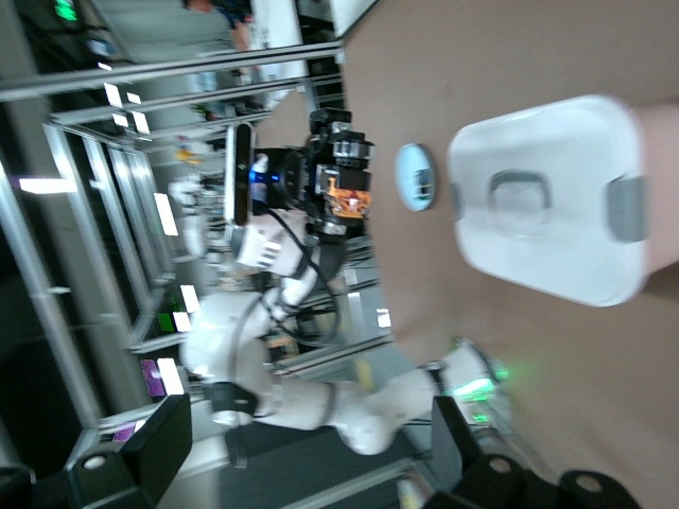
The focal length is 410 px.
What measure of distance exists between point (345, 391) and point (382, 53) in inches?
36.24

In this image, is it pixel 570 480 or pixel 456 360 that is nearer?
pixel 570 480

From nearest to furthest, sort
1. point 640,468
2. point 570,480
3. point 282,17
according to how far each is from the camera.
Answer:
point 570,480 → point 640,468 → point 282,17

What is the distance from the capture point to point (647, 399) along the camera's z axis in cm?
61.6

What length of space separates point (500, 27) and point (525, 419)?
0.819 meters

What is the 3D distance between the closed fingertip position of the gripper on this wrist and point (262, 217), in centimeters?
35.4

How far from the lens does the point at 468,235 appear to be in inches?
27.41

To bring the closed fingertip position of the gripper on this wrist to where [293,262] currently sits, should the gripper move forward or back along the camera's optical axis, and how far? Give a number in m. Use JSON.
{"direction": "forward", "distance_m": 0.373}

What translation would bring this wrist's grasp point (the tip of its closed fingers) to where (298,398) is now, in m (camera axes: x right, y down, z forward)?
(-0.086, 0.256, 0.748)

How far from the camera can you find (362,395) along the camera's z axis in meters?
0.983

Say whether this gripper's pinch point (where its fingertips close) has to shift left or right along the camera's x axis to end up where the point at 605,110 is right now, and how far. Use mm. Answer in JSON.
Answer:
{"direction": "right", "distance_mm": 269}

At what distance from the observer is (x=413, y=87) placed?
3.419 feet

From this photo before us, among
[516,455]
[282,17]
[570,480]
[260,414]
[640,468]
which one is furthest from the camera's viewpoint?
[282,17]

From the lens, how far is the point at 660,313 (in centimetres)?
56.3

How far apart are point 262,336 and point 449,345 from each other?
0.660 meters

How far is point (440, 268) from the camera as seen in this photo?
1.151 metres

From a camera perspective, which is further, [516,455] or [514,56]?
[516,455]

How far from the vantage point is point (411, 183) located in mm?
1148

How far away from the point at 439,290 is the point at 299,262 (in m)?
0.732

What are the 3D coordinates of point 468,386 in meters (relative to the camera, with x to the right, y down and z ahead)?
(0.313, 0.324, 1.015)

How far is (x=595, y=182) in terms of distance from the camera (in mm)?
435

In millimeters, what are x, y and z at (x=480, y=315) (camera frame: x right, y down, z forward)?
(340, 146, 1010)

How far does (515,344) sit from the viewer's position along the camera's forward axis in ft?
2.968

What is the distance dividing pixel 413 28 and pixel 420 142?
0.884 ft

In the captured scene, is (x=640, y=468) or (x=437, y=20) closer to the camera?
(x=640, y=468)

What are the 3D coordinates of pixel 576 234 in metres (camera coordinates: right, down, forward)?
(0.278, -0.025, 0.483)

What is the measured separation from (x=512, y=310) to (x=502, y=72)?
1.561 feet
